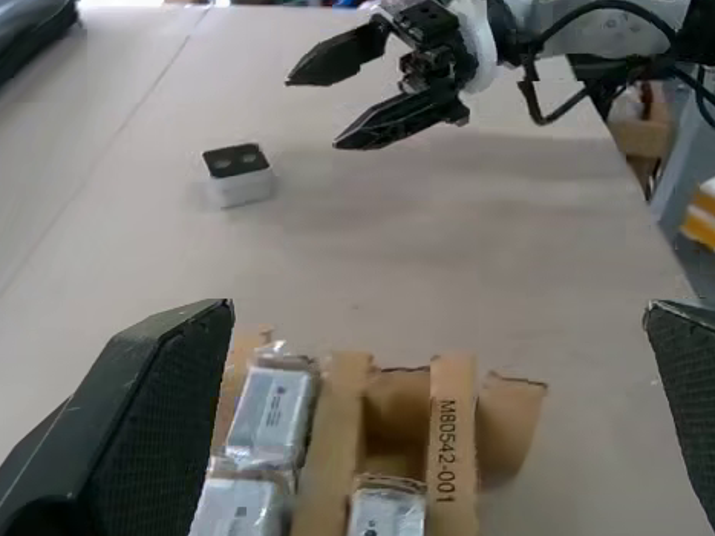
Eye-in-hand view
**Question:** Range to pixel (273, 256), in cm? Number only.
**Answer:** 35.3

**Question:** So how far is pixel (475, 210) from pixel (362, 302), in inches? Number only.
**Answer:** 4.4

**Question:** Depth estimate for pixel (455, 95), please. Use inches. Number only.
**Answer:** 14.6

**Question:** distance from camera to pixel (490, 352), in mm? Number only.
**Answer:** 294

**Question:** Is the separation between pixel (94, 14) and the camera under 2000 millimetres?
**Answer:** Yes.

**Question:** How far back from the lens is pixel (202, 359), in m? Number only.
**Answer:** 0.090

